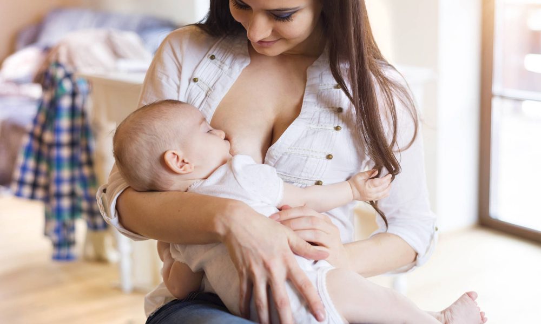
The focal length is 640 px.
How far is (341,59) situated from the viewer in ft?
4.07

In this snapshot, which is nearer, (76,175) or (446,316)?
(446,316)

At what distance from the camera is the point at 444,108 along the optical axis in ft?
10.3

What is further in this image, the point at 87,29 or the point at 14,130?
the point at 87,29

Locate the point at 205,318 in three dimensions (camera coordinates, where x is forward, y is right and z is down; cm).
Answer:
(103, -10, 25)

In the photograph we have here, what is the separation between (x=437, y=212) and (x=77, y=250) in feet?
6.20

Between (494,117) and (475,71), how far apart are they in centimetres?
26

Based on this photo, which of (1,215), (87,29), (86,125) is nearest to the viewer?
(86,125)

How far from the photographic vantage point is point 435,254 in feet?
10.1

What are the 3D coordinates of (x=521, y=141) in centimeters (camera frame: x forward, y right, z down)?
(327, 128, -11)

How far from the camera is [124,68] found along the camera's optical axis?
2805 millimetres

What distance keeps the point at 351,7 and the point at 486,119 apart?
2.30 m

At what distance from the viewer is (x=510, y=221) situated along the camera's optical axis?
3.29 meters

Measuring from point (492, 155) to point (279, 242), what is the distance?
2563 mm

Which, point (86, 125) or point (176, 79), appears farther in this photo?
point (86, 125)

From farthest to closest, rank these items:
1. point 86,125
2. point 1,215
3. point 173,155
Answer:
point 1,215 > point 86,125 > point 173,155

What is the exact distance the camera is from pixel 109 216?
1.24 meters

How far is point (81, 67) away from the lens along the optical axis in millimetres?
4516

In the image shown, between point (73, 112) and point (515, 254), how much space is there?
2152mm

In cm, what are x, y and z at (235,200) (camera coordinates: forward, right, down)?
(105, -6, 6)

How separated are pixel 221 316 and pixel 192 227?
0.50ft

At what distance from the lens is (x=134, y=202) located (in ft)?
3.86

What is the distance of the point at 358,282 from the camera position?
3.34 feet
